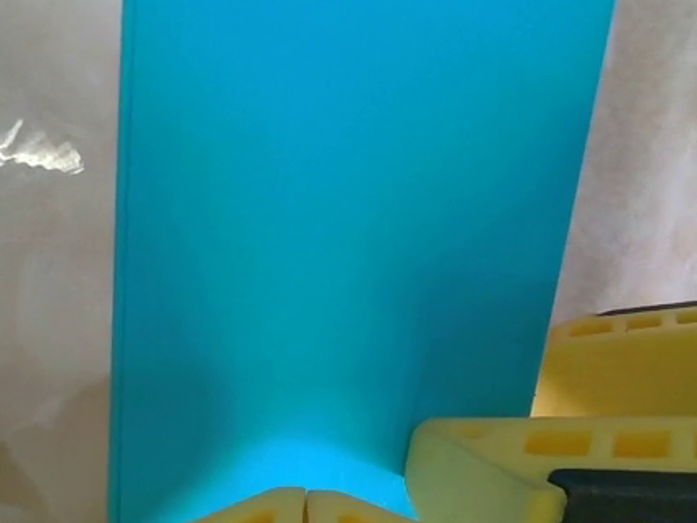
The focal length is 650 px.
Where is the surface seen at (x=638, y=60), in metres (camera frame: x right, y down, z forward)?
(0.076, -0.053, 0.176)

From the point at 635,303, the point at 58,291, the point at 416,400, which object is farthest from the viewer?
the point at 635,303

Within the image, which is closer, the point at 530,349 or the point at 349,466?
the point at 349,466

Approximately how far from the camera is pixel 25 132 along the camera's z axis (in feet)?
0.219

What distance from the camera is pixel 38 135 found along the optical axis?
0.222 ft

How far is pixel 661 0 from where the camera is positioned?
0.579 ft

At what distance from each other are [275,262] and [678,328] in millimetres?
93

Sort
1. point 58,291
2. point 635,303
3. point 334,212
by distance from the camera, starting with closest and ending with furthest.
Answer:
point 58,291 → point 334,212 → point 635,303

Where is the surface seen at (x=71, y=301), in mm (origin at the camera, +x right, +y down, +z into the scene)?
(-33, 5, 75)

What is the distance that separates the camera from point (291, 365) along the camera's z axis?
101 millimetres

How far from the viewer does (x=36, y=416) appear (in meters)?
0.075

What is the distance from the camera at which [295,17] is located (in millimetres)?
85

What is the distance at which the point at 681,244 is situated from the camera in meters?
0.245

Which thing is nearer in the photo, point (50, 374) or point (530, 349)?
point (50, 374)

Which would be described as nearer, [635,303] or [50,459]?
[50,459]

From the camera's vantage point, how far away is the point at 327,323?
103mm

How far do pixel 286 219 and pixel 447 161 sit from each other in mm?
33

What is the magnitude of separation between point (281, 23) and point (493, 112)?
4.5 centimetres

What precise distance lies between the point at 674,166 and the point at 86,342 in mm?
202

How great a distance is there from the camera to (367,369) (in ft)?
0.367

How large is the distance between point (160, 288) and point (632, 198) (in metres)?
0.159

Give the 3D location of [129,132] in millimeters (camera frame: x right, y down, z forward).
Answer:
(-26, -15, 75)

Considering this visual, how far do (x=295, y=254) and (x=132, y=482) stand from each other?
0.130ft
